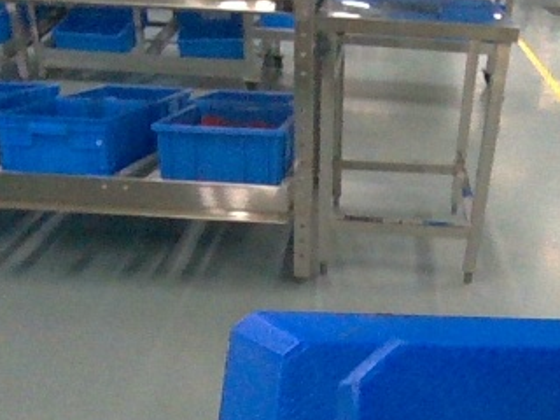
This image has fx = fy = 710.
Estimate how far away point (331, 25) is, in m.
1.893
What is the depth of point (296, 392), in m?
0.065
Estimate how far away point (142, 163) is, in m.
2.093
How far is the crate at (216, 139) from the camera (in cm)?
192.2
